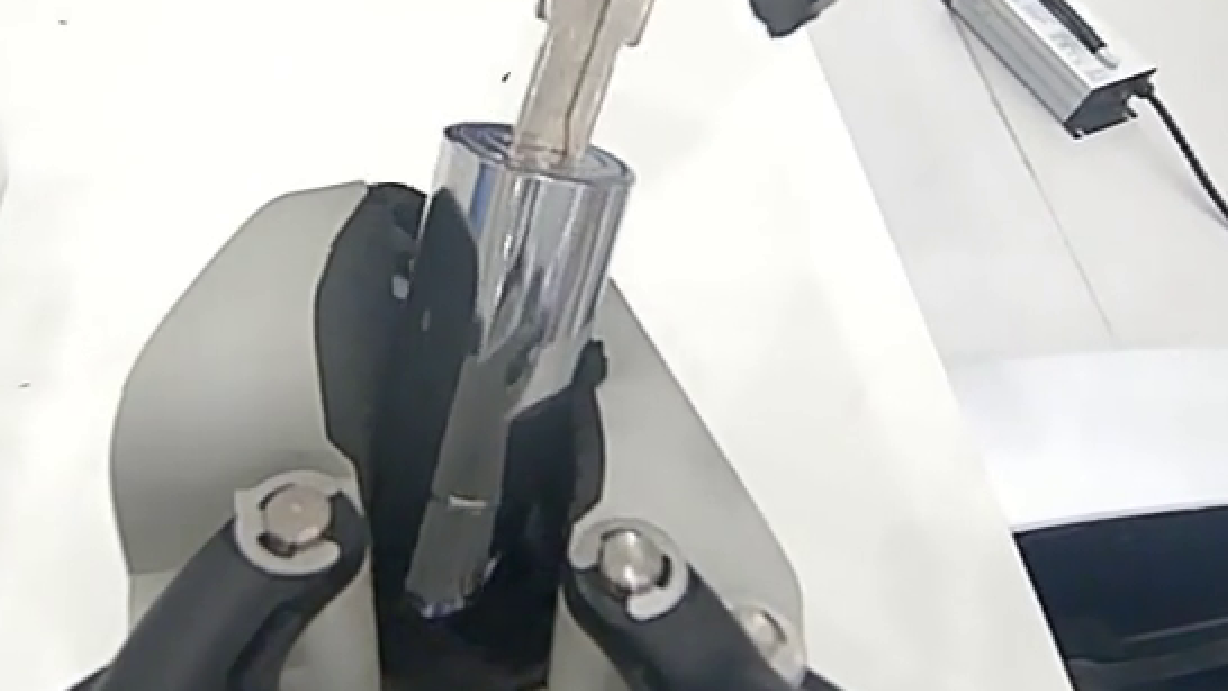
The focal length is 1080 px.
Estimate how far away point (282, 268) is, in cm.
11.6
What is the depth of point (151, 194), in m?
0.409
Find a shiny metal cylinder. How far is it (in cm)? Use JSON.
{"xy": [516, 244], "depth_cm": 10.4}
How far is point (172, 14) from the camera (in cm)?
46.2
